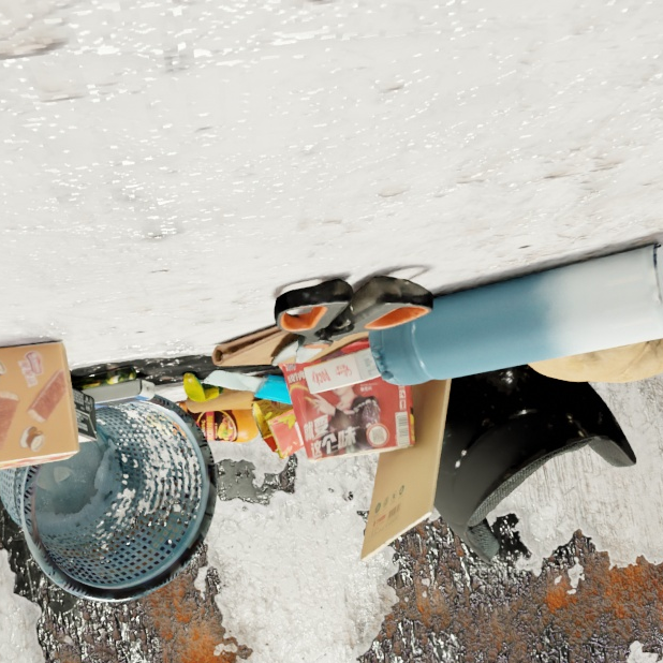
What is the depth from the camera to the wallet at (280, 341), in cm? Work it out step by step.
Edge pixels: (212, 357), (366, 332)
True span across the view ~ 12.7 cm
Span in the image = sqrt((366 - 212)**2 + (357 - 332)**2) = 156 px
Focal length ~ 980 px
Distance = focal length * true span / span in the image = 980 * 12.7 / 156 = 79.8 cm
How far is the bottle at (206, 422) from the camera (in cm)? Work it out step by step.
Edge pixels: (152, 402), (253, 413)
True span across the view ~ 13.5 cm
Span in the image = sqrt((253 - 152)**2 + (413 - 402)**2) = 102 px
Distance = focal length * true span / span in the image = 980 * 13.5 / 102 = 129.7 cm
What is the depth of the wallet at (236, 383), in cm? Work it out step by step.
Edge pixels: (198, 388), (288, 388)
True span across the view ~ 10.9 cm
Span in the image = 288 - 198 = 90 px
Distance = focal length * true span / span in the image = 980 * 10.9 / 90 = 118.7 cm
